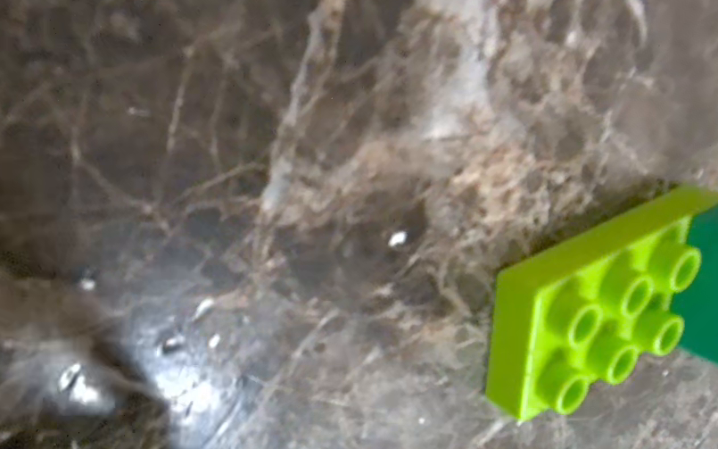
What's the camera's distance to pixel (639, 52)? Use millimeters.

About 147mm

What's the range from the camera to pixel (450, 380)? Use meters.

About 0.143m

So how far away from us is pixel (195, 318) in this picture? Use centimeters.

About 9.2cm

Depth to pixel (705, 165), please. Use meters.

About 0.181m

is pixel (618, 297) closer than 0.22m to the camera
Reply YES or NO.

YES

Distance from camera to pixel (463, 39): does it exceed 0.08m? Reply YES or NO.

YES

